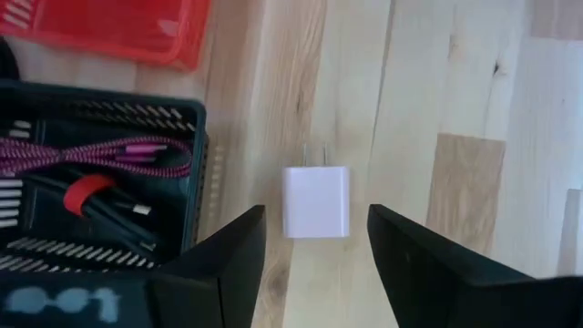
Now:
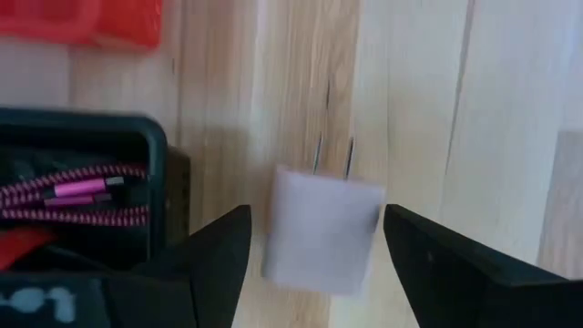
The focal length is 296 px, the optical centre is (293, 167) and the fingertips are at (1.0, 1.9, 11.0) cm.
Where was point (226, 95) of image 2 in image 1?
[234, 101]
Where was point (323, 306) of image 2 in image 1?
[290, 249]
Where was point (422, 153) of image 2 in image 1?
[355, 145]
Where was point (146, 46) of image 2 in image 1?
[188, 69]
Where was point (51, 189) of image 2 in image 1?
[122, 148]
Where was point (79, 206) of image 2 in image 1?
[135, 163]
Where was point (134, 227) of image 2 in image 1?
[175, 178]
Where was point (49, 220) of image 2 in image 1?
[118, 168]
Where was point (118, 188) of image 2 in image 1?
[163, 153]
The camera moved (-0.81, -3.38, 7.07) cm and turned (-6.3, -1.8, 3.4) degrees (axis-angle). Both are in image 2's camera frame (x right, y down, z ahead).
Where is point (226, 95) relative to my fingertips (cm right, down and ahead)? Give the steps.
Match in image 1: (234, 101)
Lens distortion: small
Corrected for the turn = (234, 101) rotated by (6.3, 1.8, -3.4) degrees = (237, 70)
Disparity in y = 70 − 95 = -25 px
Pixels from centre = 70 − 167 = -97 px
Depth = (focal length × move down − pixels from centre × move ahead) ÷ disparity = (296 × (-3.38) − (-97) × 7.07) ÷ (-25) = (-1000.48 − (-685.79)) ÷ (-25) = -314.69 ÷ (-25) = 12.6 cm
Right of the camera = (x − centre x) × depth ÷ focal length = (226 − 293) × 12.6 ÷ 296 = -2.9 cm
Down from the camera = (y − centre y) × depth ÷ focal length = (95 − 167) × 12.6 ÷ 296 = -3.1 cm
From the fingertips = (right, down, depth) − fingertips = (-2.9, -3.1, 12.6) − (1.0, 1.9, 11.0) = (-3.9, -5.0, 1.6) cm
If I closed now, would that point be between the fingertips? no
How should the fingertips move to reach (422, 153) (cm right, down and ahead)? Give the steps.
Match in image 1: (355, 145)
Lens distortion: small
Corrected for the turn = (355, 145) rotated by (6.3, 1.8, -3.4) degrees = (363, 108)
Disparity in x = 363 − 422 = -59 px
Pixels from centre = 363 − 293 = 70 px
Depth = (focal length × move right − pixels from centre × move ahead) ÷ disparity = (296 × (-0.81) − 70 × 7.07) ÷ (-59) = (-239.76 − 494.9) ÷ (-59) = -734.66 ÷ (-59) = 12.5 cm
Right of the camera = (x − centre x) × depth ÷ focal length = (422 − 293) × 12.5 ÷ 296 = 5.4 cm
Down from the camera = (y − centre y) × depth ÷ focal length = (153 − 167) × 12.5 ÷ 296 = -0.6 cm
From the fingertips = (right, down, depth) − fingertips = (5.4, -0.6, 12.5) − (1.0, 1.9, 11.0) = (4.4, -2.5, 1.5) cm
If I closed now, would that point be between the fingertips? no
